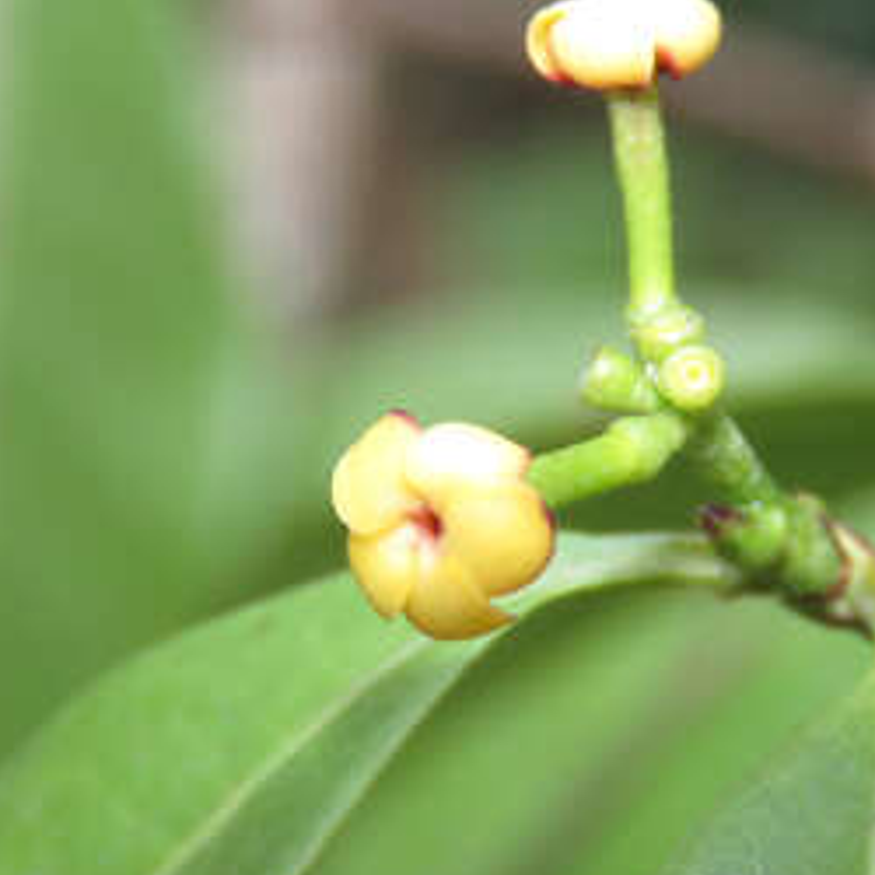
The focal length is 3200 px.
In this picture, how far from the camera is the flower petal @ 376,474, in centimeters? 13.6
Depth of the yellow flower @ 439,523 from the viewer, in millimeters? 135
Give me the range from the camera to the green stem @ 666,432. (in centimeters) 13.8
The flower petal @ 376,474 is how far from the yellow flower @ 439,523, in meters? 0.003
